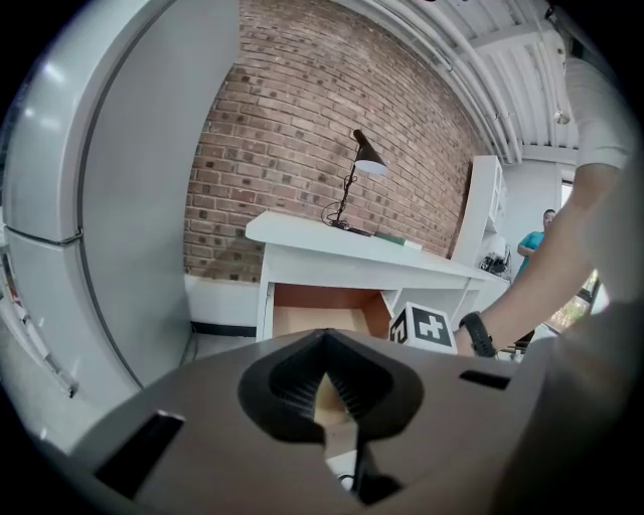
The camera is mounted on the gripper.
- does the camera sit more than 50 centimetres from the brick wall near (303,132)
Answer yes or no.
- yes
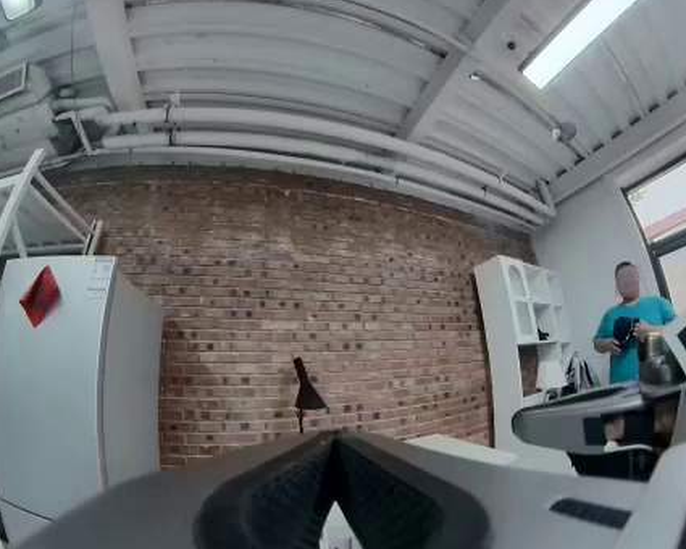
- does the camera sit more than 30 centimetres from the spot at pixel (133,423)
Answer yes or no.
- yes
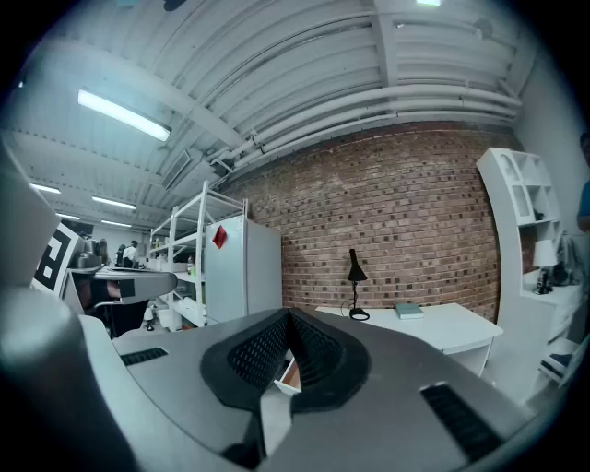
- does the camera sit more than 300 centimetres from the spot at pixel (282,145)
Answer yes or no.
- no
